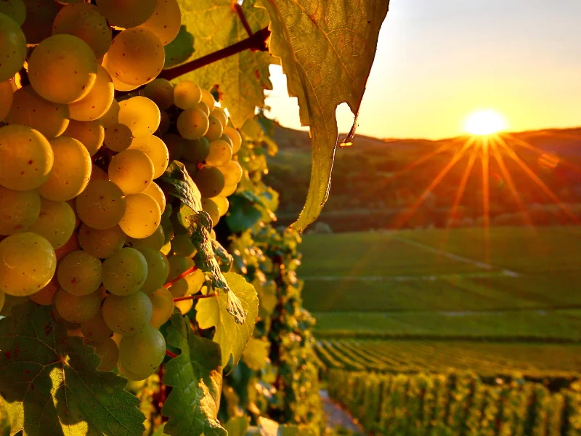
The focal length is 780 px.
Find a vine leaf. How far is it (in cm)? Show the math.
Pixel: (225, 322)
Endpoints: (224, 365), (234, 272)
Size in the image = √((234 − 224)² + (365 − 272)²) = 94 px
Physical size ≈ 3.4 cm
Distance from the camera = focal length × physical size ÷ size in the image = 780 × 3.4 ÷ 94 = 28.2 cm
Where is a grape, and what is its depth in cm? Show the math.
Pixel: (62, 70)
Endpoints: (29, 79), (94, 58)
Size in the image = √((94 − 29)² + (79 − 58)²) = 68 px
Physical size ≈ 1.6 cm
Distance from the camera = focal length × physical size ÷ size in the image = 780 × 1.6 ÷ 68 = 18.4 cm
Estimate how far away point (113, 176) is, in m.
0.21
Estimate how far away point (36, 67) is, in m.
0.18
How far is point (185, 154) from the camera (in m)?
0.26
